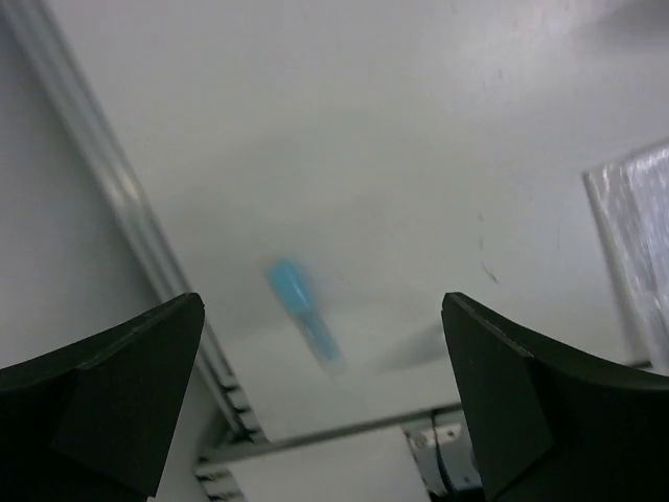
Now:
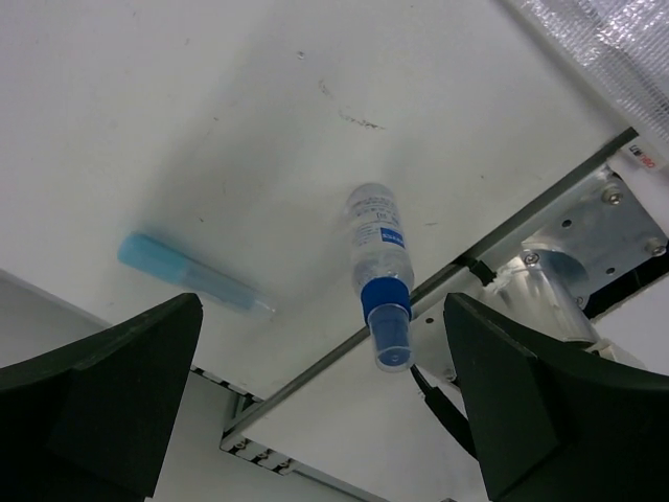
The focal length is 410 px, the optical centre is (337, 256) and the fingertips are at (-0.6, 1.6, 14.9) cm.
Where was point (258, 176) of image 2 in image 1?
[401, 272]
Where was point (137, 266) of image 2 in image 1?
[272, 287]
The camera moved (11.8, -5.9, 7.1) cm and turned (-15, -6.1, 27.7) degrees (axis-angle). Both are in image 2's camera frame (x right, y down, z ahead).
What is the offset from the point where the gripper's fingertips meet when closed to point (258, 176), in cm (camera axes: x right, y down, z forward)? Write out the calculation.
Same point in image 1: (401, 272)
Lens distortion: small
With the camera's turn undone = (401, 272) rotated by (15, 6.1, -27.7) degrees = (422, 122)
Parallax in x = 422 - 258 = 164 px
Pixels from centre = 422 - 337 = 85 px
Depth = (focal length × move right - pixels from centre × move ahead) / parallax = (410 × 11.8 - 85 × 7.1) / 164 = (4838 - 603.5) / 164 = 4234.5 / 164 = 25.8 cm
Right of the camera = (x - centre x) × depth / focal length = (258 - 337) × 25.8 / 410 = -5.0 cm
Down from the camera = (y - centre y) × depth / focal length = (176 - 256) × 25.8 / 410 = -5.0 cm
Offset = (right, down, depth) - fingertips = (-5.0, -5.0, 25.8) - (-0.6, 1.6, 14.9) = (-4.4, -6.6, 10.9) cm
Between the fingers? no
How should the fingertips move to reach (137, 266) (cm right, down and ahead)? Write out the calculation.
Same point in image 1: (272, 287)
Lens distortion: small
With the camera's turn undone = (272, 287) rotated by (15, 6.1, -27.7) degrees = (311, 199)
Parallax in x = 311 - 137 = 174 px
Pixels from centre = 311 - 337 = -26 px
Depth = (focal length × move right - pixels from centre × move ahead) / parallax = (410 × 11.8 - (-26) × 7.1) / 174 = (4838 - (-184.6)) / 174 = 5022.6 / 174 = 28.9 cm
Right of the camera = (x - centre x) × depth / focal length = (137 - 337) × 28.9 / 410 = -14.1 cm
Down from the camera = (y - centre y) × depth / focal length = (266 - 256) × 28.9 / 410 = 0.7 cm
Offset = (right, down, depth) - fingertips = (-14.1, 0.7, 28.9) - (-0.6, 1.6, 14.9) = (-13.5, -0.9, 14.0) cm
Between the fingers? no
